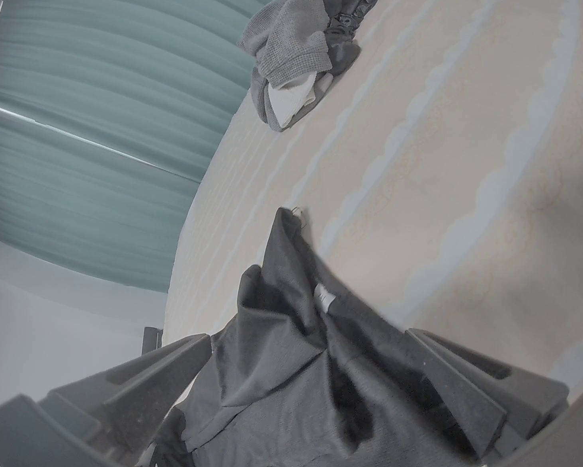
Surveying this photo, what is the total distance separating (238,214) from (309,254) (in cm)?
22.7

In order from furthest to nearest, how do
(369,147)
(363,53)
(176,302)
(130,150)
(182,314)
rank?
(130,150) > (176,302) > (182,314) > (363,53) > (369,147)

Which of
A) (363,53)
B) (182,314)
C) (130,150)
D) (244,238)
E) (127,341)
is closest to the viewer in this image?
(363,53)

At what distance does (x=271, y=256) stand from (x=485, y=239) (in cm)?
14.9

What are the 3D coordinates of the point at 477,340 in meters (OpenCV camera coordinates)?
(0.077, 0.045, 0.061)

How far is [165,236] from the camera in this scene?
183.1 centimetres

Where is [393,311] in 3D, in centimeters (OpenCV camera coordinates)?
(5.4, 4.1, 9.9)

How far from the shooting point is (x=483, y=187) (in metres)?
0.074

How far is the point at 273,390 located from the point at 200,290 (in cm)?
37.9

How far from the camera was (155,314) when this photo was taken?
2075mm

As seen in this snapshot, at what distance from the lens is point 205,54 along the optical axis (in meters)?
1.006

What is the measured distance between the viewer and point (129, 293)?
79.95 inches

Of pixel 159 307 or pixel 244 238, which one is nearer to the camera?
pixel 244 238

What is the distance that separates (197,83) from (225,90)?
0.193m

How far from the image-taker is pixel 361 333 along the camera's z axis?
0.104 metres

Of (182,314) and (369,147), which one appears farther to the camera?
(182,314)

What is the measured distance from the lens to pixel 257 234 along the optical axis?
0.873 ft

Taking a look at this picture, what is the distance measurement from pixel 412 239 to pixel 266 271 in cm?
12.4

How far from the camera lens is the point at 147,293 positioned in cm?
218.2

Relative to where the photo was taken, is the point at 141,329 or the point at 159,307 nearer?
the point at 141,329

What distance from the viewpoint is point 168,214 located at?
168.5 centimetres

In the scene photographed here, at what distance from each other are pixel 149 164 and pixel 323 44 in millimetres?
1655

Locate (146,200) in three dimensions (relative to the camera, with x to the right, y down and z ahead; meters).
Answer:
(-1.232, -0.278, 1.539)
